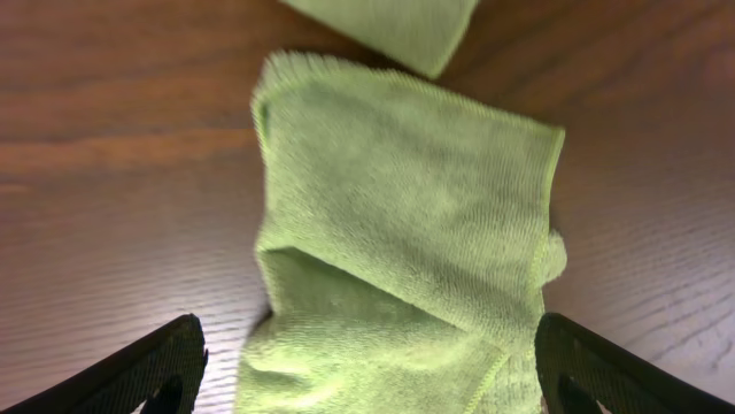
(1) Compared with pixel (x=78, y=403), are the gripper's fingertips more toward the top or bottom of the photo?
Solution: Top
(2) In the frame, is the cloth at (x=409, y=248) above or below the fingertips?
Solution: Above
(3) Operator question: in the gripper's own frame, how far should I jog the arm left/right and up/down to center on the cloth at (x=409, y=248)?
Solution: Right by 0.8 inches; down by 0.9 inches
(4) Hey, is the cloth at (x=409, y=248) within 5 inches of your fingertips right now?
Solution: Yes
